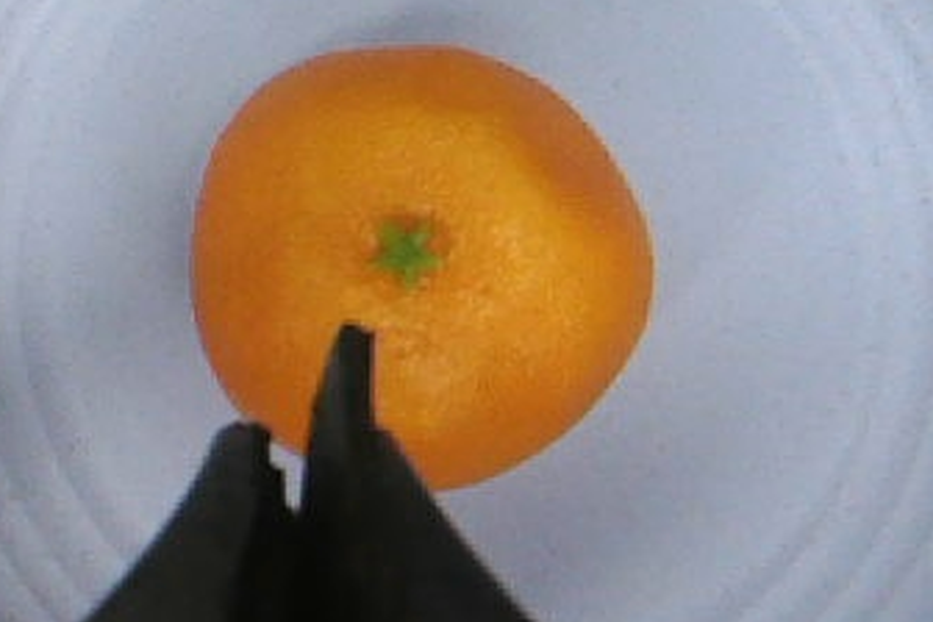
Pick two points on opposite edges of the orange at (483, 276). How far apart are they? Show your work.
Real size ≈ 7.3 cm
Edges: (198, 198), (642, 320)
Apparent size = √((642 - 198)² + (320 - 198)²) = 460 px
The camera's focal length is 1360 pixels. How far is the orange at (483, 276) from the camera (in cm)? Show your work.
Distance from the camera = focal length × real size / apparent size = 1360 × 7.3 / 460 = 21.6 cm
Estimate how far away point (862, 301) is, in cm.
25.8
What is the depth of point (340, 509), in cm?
10.7
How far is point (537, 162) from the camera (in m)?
0.207
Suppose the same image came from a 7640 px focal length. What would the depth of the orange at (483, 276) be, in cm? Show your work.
Distance from the camera = focal length × real size / apparent size = 7640 × 7.3 / 460 = 121.2 cm
